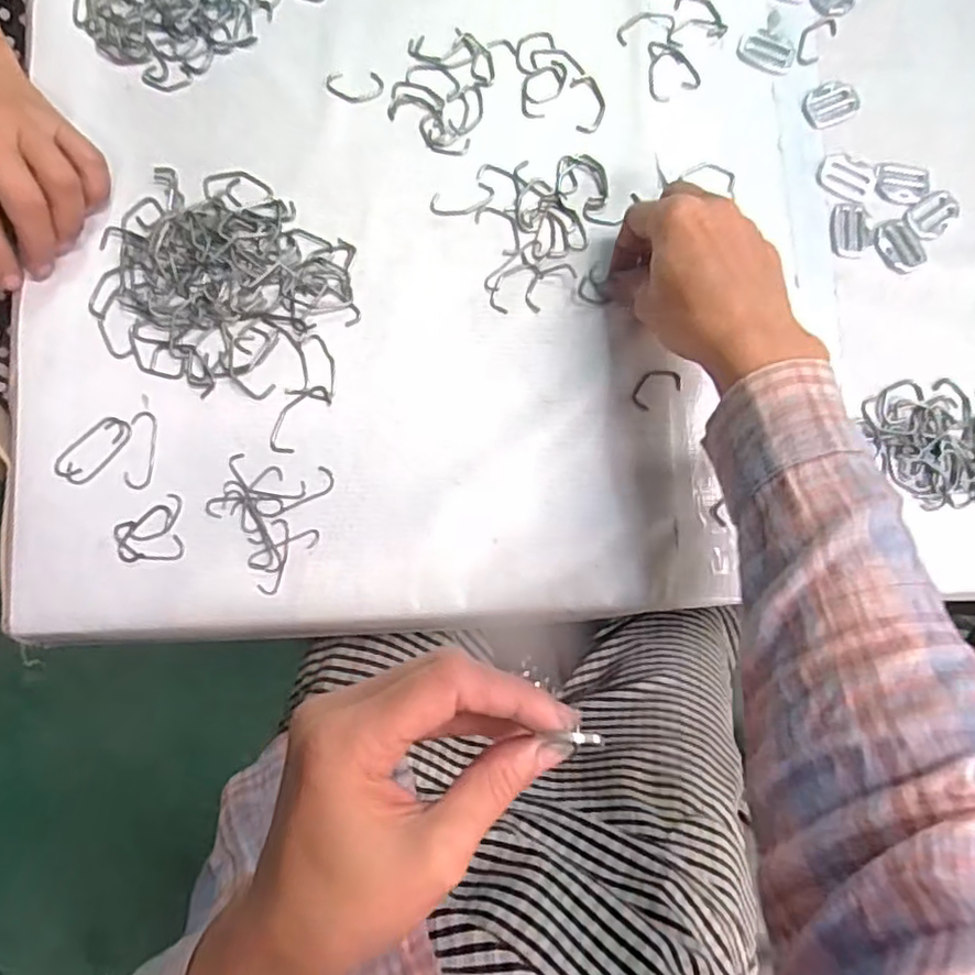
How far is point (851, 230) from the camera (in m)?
0.405
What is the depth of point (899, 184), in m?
0.407
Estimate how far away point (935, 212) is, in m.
0.406
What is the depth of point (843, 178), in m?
0.406
